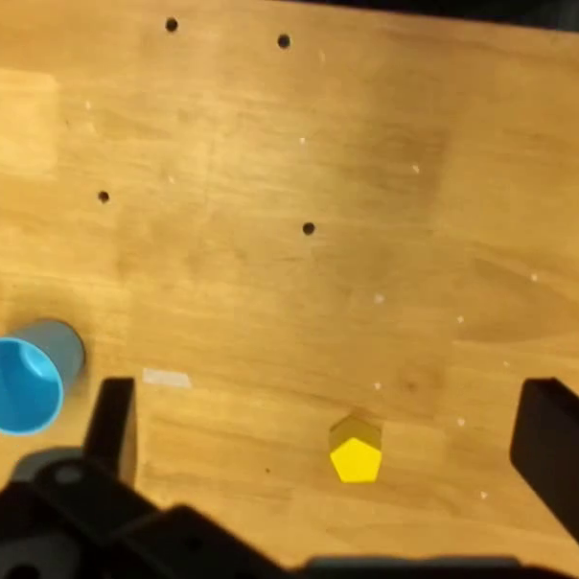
<question>On a crowded shelf, which would be harder to squeeze into a gap, the yellow cube at column 354, row 434 or the cup?</question>
<answer>The cup.</answer>
<question>Swinging the camera to the left, is the cup lost from view earlier or later than the middle of the current shot?</question>
<answer>Later.</answer>
<question>In a mirrored copy of the camera image, which side of the cup would the yellow cube at column 354, row 434 appear on: left or right?</question>
<answer>Left.</answer>
<question>Which would take fewer copies to span the length of a table: the yellow cube at column 354, row 434 or the cup?</question>
<answer>The cup.</answer>
